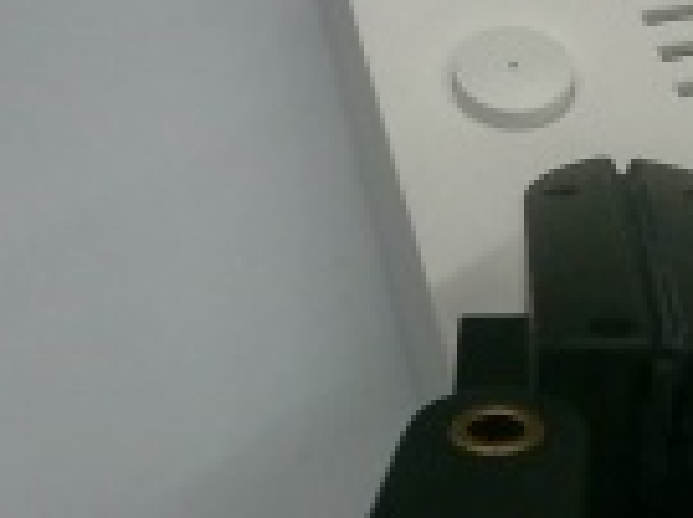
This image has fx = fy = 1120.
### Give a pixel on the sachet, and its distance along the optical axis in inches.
I don't see the sachet anywhere in the frame.

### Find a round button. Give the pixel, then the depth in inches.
(515,79), 5.2 inches

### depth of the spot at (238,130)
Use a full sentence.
The depth of the spot at (238,130) is 7.0 inches.

